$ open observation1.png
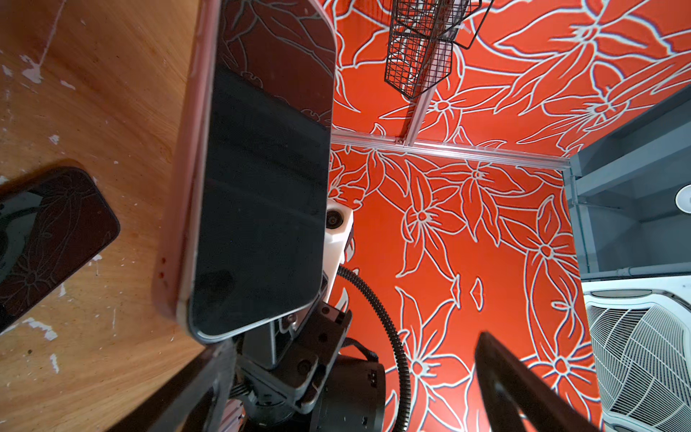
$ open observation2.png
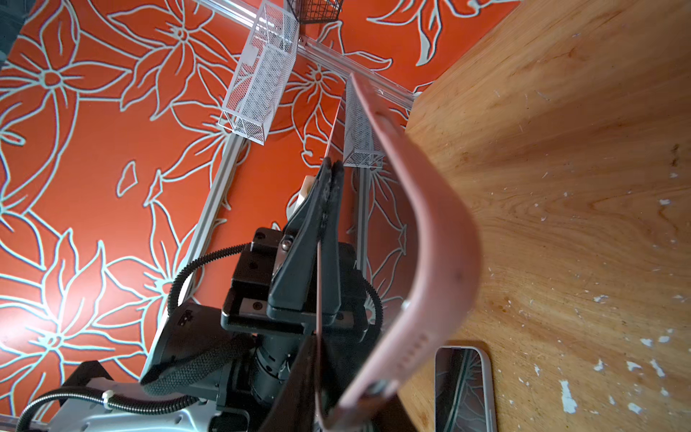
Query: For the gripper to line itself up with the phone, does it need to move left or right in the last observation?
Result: right
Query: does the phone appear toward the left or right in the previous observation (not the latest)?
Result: left
